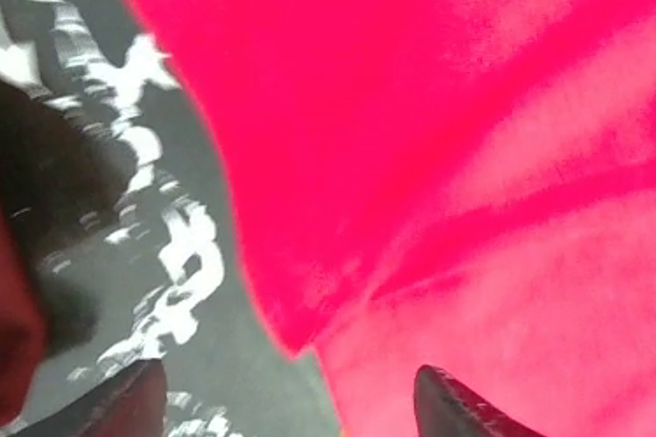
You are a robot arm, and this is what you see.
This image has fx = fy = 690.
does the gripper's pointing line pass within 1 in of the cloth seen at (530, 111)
no

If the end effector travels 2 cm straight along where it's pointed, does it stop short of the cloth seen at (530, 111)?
yes

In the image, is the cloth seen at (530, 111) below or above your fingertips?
above

